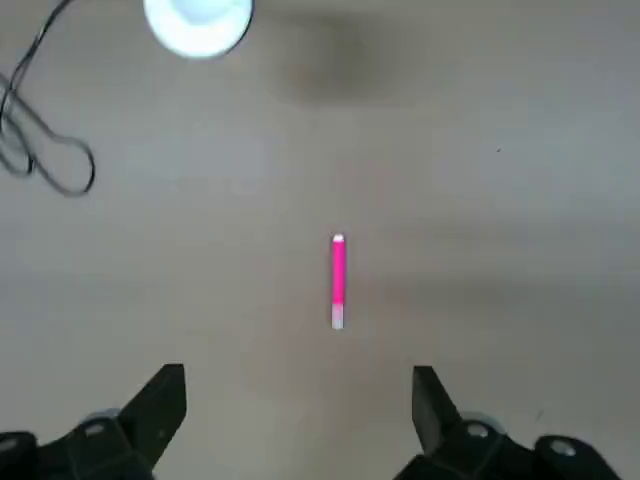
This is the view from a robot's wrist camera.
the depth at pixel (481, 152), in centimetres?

about 52.3 cm

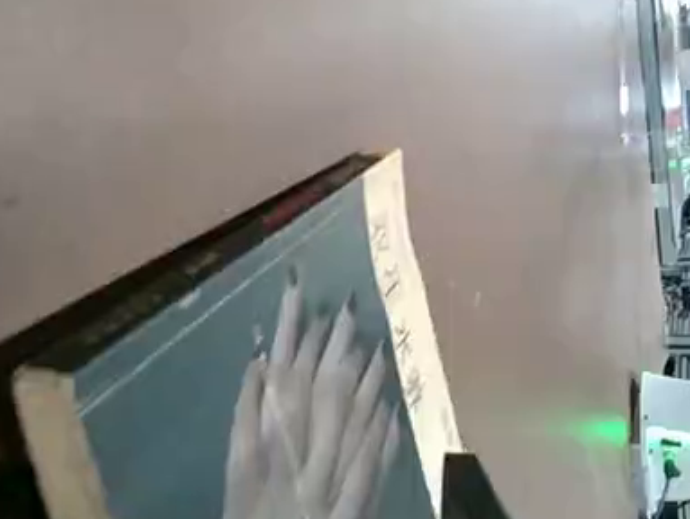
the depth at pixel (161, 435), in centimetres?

about 13.7 cm

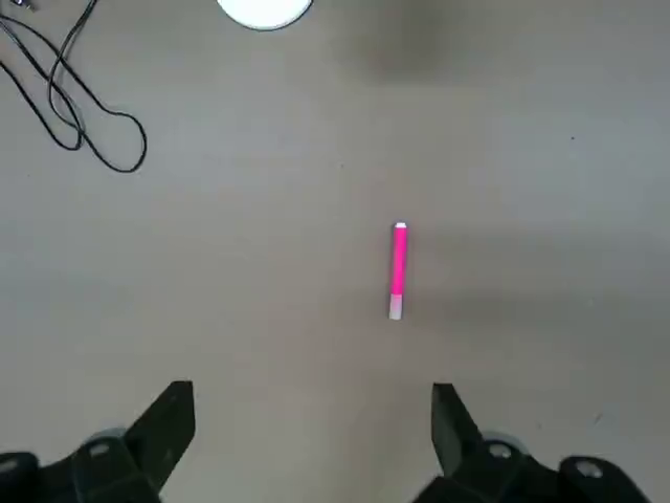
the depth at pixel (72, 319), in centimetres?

about 58.2 cm

